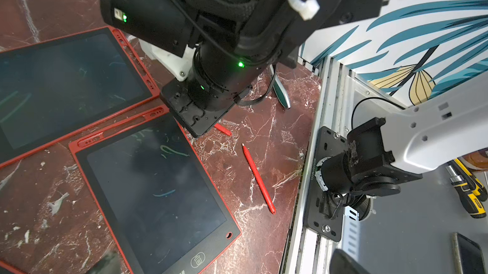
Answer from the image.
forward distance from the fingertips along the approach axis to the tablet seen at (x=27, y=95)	21.1 centimetres
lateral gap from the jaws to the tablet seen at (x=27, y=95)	left by 26.1 centimetres
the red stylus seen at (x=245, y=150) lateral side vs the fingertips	right
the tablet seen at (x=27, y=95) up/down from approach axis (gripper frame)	up by 0.9 centimetres
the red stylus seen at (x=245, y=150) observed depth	36.5 centimetres
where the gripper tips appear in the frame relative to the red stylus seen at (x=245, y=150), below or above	below
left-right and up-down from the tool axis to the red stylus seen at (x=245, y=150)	right by 3.6 centimetres and down by 9.4 centimetres
